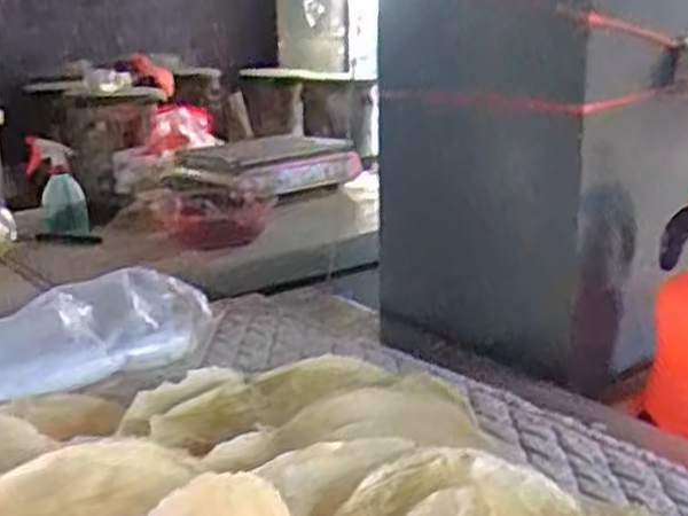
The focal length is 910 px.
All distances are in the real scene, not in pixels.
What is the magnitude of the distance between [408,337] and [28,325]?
62.8 centimetres

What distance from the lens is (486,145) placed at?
4.348 feet

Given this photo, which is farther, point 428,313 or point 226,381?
point 428,313

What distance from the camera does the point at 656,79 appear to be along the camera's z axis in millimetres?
1150

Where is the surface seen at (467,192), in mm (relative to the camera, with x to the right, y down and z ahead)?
(192, -103, 1417)

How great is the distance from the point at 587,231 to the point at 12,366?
70.6 centimetres

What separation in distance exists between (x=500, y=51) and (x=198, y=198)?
0.70m

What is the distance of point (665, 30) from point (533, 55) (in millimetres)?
178

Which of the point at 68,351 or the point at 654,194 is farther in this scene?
the point at 654,194

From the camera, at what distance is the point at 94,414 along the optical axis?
1.00m

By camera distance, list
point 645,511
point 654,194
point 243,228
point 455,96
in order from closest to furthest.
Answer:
point 645,511 < point 654,194 < point 455,96 < point 243,228

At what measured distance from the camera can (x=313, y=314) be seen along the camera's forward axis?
1.29 meters

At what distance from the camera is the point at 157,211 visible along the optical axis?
1707mm

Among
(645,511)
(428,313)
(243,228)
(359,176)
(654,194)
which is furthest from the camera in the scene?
(359,176)

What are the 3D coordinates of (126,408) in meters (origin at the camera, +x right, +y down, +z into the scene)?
(-0.236, 0.164, 0.999)

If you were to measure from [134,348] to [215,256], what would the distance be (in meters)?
0.48

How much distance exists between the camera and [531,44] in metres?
1.24

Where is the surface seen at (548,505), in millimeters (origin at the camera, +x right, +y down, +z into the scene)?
(187, 225, 828)

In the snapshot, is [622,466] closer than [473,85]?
Yes

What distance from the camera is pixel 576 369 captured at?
121.0cm

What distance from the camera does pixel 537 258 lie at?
1.43m

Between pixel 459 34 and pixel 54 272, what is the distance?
84.3 centimetres

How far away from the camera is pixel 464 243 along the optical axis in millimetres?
1490
